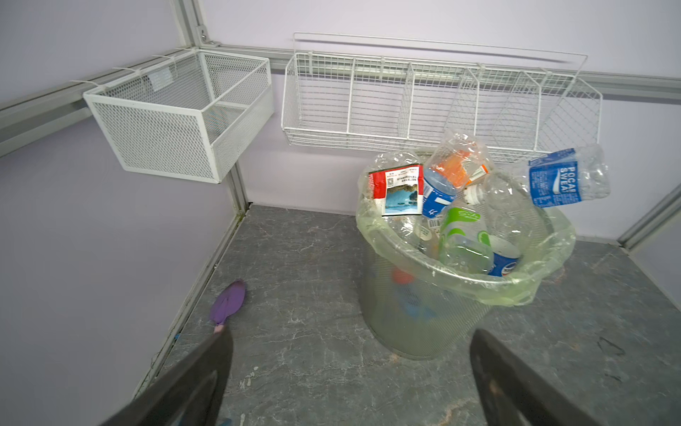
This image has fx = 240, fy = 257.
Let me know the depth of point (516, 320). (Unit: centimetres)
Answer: 52.2 centimeters.
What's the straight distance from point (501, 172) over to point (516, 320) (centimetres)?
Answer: 32.9 centimeters.
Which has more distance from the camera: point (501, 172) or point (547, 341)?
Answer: Point (547, 341).
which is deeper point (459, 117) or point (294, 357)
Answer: Point (459, 117).
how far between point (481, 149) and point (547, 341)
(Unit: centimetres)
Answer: 41.5 centimeters.
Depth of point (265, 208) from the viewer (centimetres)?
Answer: 73.9 centimeters.
